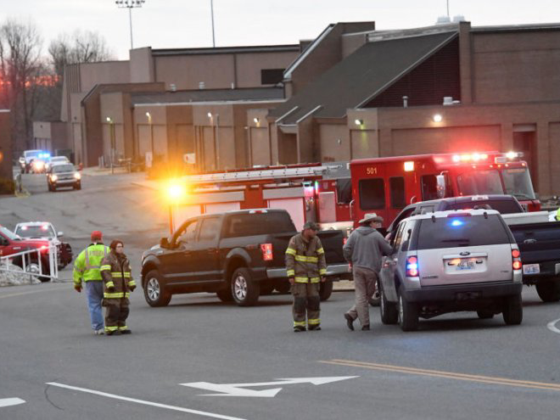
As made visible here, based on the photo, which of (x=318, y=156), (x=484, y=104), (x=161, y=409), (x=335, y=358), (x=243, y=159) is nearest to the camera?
(x=161, y=409)

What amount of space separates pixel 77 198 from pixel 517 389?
63712mm

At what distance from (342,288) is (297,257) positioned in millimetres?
10657

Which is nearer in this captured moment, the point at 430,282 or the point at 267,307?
the point at 430,282

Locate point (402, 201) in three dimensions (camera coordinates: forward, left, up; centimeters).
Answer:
(3357, -327, 23)

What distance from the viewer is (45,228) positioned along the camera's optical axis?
45.8 metres

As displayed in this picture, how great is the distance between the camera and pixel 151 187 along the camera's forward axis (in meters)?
78.5

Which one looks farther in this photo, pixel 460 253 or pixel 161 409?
pixel 460 253

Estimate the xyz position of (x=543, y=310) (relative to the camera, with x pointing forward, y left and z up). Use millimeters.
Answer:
(20842, -4372, -1662)

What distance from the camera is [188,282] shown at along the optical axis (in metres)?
26.7

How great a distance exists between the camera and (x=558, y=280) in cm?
2207

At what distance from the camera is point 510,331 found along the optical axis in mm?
17816

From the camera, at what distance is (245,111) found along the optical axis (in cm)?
7943

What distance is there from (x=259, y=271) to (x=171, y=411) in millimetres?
12748

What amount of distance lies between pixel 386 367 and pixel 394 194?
19.2m

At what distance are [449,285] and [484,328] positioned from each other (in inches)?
35.1

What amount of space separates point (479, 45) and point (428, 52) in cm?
264

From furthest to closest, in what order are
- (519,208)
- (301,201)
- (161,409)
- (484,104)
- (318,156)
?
1. (318,156)
2. (484,104)
3. (301,201)
4. (519,208)
5. (161,409)

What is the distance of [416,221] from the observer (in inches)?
732

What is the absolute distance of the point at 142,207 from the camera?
67.8 m

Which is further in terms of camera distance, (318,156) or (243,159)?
(243,159)

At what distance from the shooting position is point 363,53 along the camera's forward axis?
255 ft

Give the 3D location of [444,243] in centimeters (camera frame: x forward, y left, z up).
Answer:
(1839, -240, -50)
